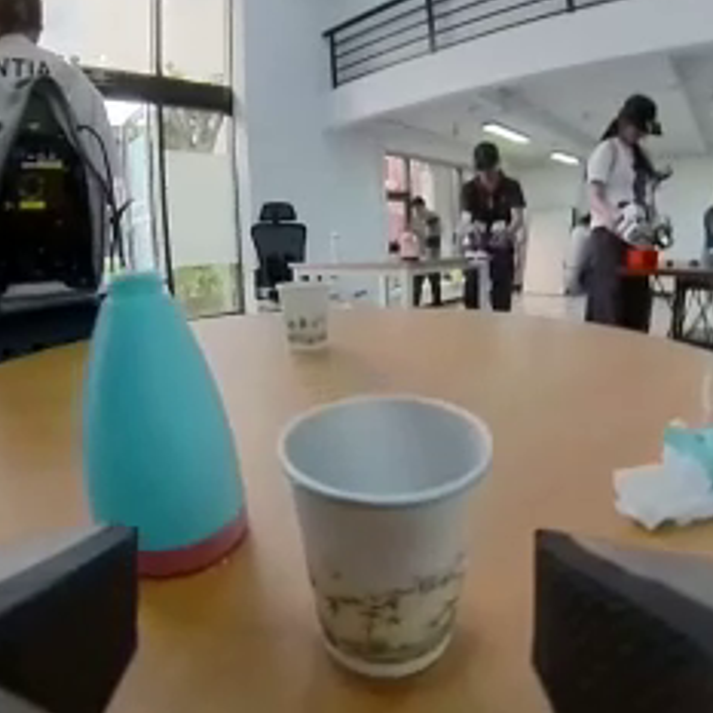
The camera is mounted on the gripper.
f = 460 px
Let me know the depth of the backpack. In mm, please. No need to be exact. about 823 millimeters
i wonder if the teal bottle-shaped container is wider than 40 millimeters
(Y/N) Y
what depth is the white paper cup at
In mm, please. No need to be exact. about 120 millimeters
